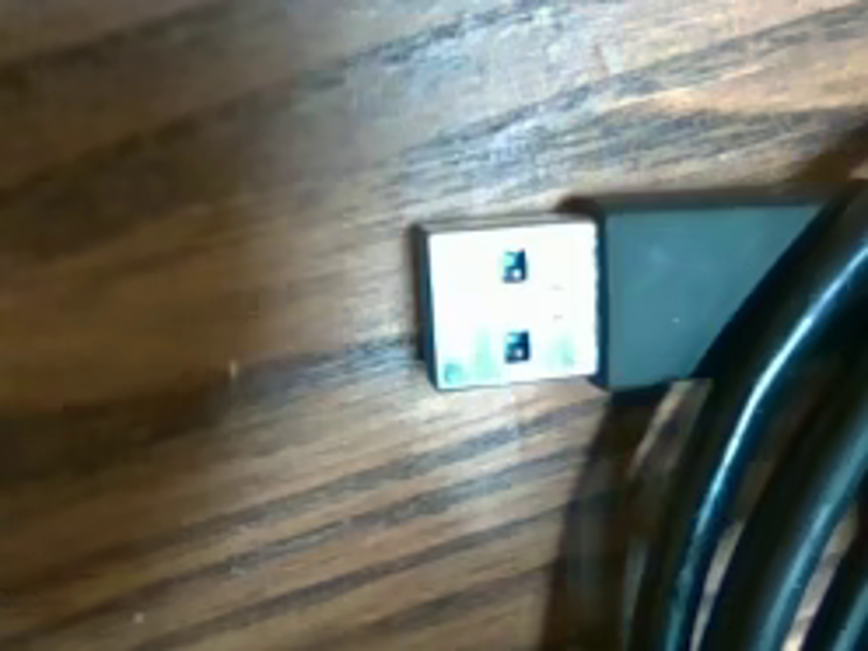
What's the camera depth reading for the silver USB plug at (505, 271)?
8.6 cm
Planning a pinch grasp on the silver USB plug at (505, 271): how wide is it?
1.4 cm
